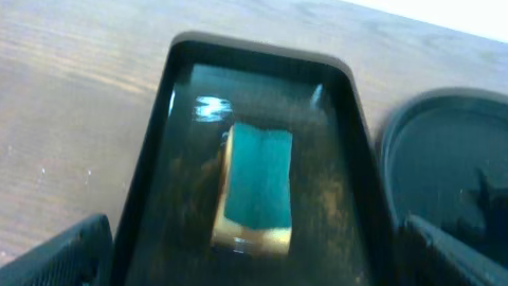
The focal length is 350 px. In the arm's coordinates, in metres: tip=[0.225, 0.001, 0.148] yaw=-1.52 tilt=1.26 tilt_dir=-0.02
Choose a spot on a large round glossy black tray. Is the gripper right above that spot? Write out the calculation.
Large round glossy black tray: pixel (506, 160)
Spot straight below the gripper: below the image
Offset right in the image ≈ 0.312 m
Offset up in the image ≈ 0.184 m
Image right, in the arm's axes = (cos(yaw), sin(yaw)) = (cos(-1.52), sin(-1.52)) = (0.051, -0.999)
Image up, in the arm's axes = (-sin(yaw), cos(yaw)) = (0.999, 0.051)
Move = offset right × image right + offset up × image up = 0.312 × (0.051, -0.999) + 0.184 × (0.999, 0.051) = (0.200, -0.302) m
New position = tip + move = (0.225, 0.001) + (0.200, -0.302) = (0.425, -0.301) m
Length of the move = √(0.200² + (-0.302)²) = 0.362 m
Lined up (within 0.02 m)? 0.362 ≥ 0.02, so no
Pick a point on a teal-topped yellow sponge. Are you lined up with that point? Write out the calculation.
Teal-topped yellow sponge: pixel (257, 185)
Spot straight below the gripper: below the image
Offset right in the image ≈ 0.030 m
Offset up in the image ≈ 0.100 m
Image right, in the arm's axes = (cos(yaw), sin(yaw)) = (cos(-1.52), sin(-1.52)) = (0.051, -0.999)
Image up, in the arm's axes = (-sin(yaw), cos(yaw)) = (0.999, 0.051)
Move = offset right × image right + offset up × image up = 0.030 × (0.051, -0.999) + 0.100 × (0.999, 0.051) = (0.101, -0.025) m
New position = tip + move = (0.225, 0.001) + (0.101, -0.025) = (0.326, -0.024) m
Length of the move = √(0.101² + (-0.025)²) = 0.104 m
Lined up (within 0.02 m)? 0.104 ≥ 0.02, so no
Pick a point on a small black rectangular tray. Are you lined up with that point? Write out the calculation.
Small black rectangular tray: pixel (148, 185)
Spot straight below the gripper: below the image
Offset right in the image ≈ -0.049 m
Offset up in the image ≈ 0.106 m
Image right, in the arm's axes = (cos(yaw), sin(yaw)) = (cos(-1.52), sin(-1.52)) = (0.051, -0.999)
Image up, in the arm's axes = (-sin(yaw), cos(yaw)) = (0.999, 0.051)
Move = offset right × image right + offset up × image up = -0.049 × (0.051, -0.999) + 0.106 × (0.999, 0.051) = (0.103, 0.054) m
New position = tip + move = (0.225, 0.001) + (0.103, 0.054) = (0.328, 0.055) m
Length of the move = √(0.103² + 0.054²) = 0.116 m
Lined up (within 0.02 m)? 0.116 ≥ 0.02, so no
